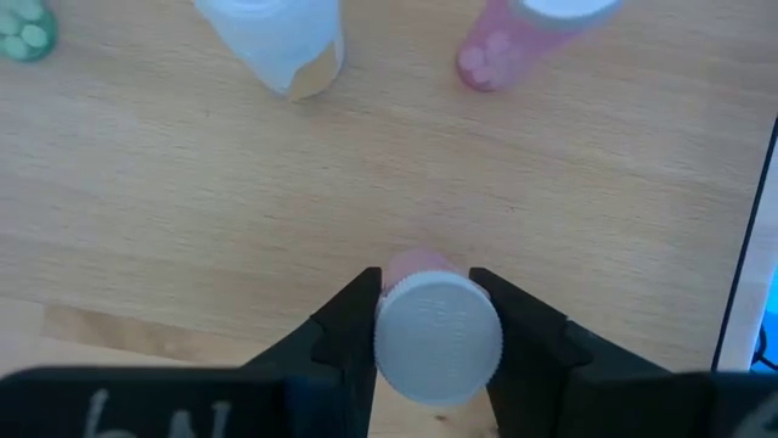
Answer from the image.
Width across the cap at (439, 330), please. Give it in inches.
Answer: 1.0 inches
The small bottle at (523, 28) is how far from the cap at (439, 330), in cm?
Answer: 7.3 centimeters
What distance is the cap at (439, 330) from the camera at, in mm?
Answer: 74 millimeters
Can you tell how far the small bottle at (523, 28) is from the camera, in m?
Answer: 0.094 meters
